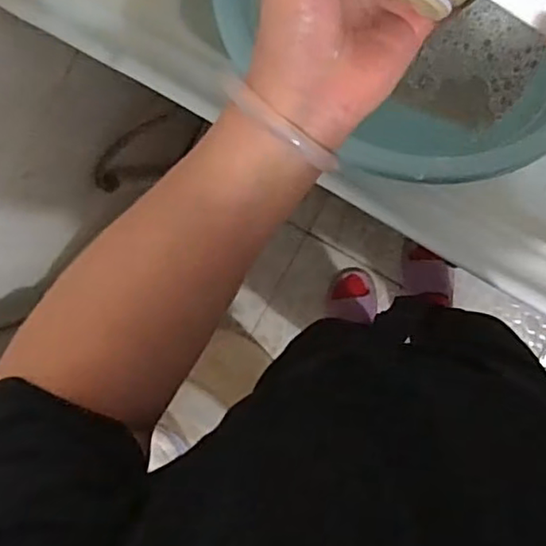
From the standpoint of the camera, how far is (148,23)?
65.0 cm

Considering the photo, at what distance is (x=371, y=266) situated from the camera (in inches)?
54.51

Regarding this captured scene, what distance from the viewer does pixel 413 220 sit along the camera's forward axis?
62.5 cm

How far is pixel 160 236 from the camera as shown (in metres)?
0.320

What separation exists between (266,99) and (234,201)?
52mm

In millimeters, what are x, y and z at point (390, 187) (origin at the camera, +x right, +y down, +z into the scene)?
(125, -89, 625)

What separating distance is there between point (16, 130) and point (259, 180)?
2.020 ft

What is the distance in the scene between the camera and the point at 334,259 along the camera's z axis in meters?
1.390

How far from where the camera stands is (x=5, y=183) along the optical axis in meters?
0.879

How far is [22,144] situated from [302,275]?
2.295 ft

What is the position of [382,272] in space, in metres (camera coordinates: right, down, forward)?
(0.258, -0.004, 1.381)

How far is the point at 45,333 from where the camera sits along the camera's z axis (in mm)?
344

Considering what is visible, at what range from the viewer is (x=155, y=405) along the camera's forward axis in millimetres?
386

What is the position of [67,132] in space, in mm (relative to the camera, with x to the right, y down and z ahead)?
(-273, -196, 908)

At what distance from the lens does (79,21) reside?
0.630m
